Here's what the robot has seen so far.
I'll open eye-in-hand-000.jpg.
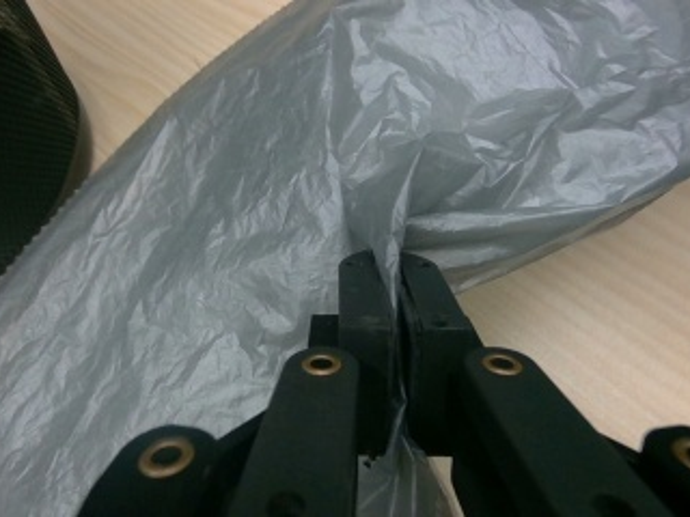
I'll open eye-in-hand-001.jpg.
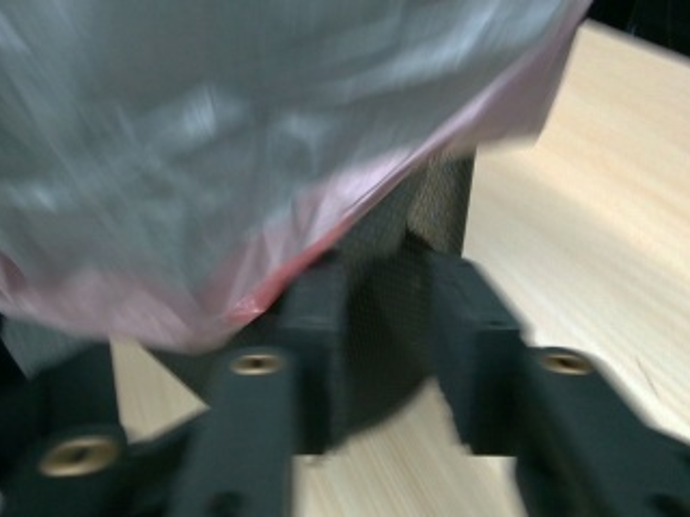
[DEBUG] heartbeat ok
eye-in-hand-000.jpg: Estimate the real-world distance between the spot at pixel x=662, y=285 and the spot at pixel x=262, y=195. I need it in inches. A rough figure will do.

7 inches

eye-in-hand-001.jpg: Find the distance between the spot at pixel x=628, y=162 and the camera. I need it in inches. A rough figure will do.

15 inches

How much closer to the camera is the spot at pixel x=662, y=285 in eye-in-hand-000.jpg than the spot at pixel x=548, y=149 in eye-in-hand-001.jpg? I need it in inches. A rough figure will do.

8 inches

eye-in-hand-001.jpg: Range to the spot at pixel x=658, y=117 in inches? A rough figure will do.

17 inches

